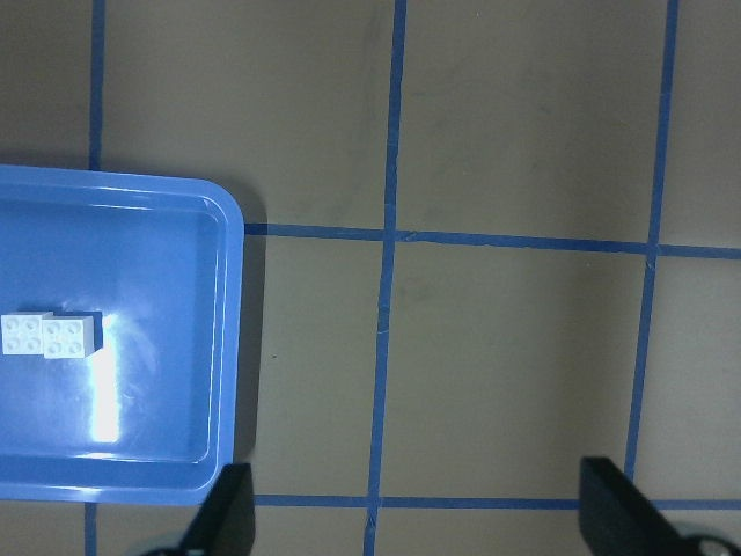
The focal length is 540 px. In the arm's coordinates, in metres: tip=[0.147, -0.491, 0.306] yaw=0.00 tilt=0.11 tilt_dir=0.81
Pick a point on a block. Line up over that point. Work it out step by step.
Block: at (21, 327)
Going straight down, the gripper lands at: (361, 333)
Offset right in the image ≈ -0.273 m
Offset up in the image ≈ 0.017 m
Image right, in the arm's axes = (cos(yaw), sin(yaw)) = (cos(0.00), sin(0.00)) = (1.000, 0.000)
Image up, in the arm's axes = (-sin(yaw), cos(yaw)) = (0.000, 1.000)
Move = offset right × image right + offset up × image up = -0.273 × (1.000, 0.000) + 0.017 × (0.000, 1.000) = (-0.273, 0.017) m
New position = tip + move = (0.147, -0.491) + (-0.273, 0.017) = (-0.126, -0.474) m
Length of the move = √((-0.273)² + 0.017²) = 0.274 m
Lined up before the move (within 0.02 m)? 0.274 ≥ 0.02, so no
